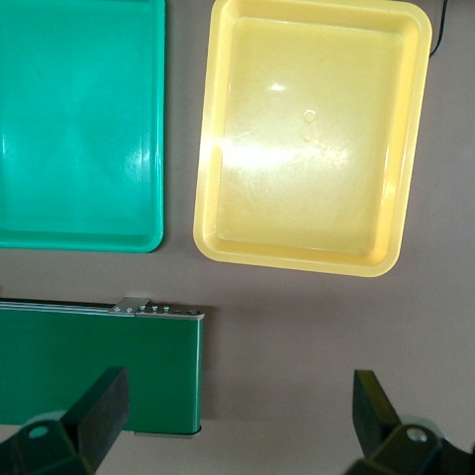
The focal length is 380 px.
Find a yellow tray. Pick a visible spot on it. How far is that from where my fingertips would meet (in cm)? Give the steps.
Where the fingertips would meet: pixel (244, 378), depth ≈ 16.4 cm
Yellow tray: pixel (307, 134), depth ≈ 49.6 cm
Ahead = object depth − fingertip depth = 49.6 − 16.4 = 33.2 cm
Right of the fingertips ≈ 5.9 cm
Down from the fingertips ≈ -19.6 cm
Distance = √(ahead² + right² + down²) = √(33.2² + 5.9² + (-19.6)²) = 39.0 cm
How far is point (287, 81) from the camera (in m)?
0.488
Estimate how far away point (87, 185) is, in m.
0.508
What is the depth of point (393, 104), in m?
0.489
